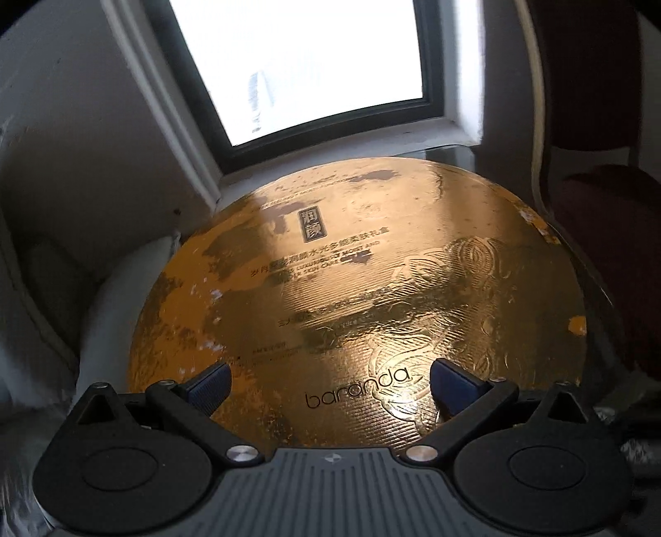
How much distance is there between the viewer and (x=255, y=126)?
59.2cm

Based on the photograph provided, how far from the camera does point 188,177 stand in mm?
487

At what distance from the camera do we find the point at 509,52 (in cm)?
34.2

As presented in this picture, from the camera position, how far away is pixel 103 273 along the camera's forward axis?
1.547 feet

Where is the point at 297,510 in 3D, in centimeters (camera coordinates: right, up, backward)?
(-0.7, -3.9, -4.4)

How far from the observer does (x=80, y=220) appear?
1.544 ft

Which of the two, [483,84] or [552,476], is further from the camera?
[483,84]

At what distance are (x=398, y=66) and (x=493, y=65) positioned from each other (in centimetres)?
22.5

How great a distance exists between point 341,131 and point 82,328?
65.0cm

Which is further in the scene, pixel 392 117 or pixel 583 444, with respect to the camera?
pixel 392 117

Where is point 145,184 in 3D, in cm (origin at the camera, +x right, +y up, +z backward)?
(-36.0, 20.0, -47.4)

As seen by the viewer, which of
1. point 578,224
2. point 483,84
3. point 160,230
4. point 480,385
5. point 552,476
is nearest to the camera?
point 552,476

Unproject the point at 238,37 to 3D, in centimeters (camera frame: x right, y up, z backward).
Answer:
(-19.4, 49.5, -42.8)

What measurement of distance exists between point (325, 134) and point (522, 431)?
669 millimetres

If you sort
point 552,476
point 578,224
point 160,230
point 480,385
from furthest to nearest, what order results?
point 160,230, point 578,224, point 480,385, point 552,476

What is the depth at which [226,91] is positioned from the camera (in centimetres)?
51.2

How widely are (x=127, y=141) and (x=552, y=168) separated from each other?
75.4 centimetres

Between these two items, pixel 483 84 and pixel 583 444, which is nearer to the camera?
pixel 583 444

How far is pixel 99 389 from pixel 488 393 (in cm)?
13.0

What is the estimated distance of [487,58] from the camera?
1.253 feet

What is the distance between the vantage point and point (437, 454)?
62 millimetres

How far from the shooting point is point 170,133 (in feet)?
1.418

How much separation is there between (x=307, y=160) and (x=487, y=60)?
1.343 ft
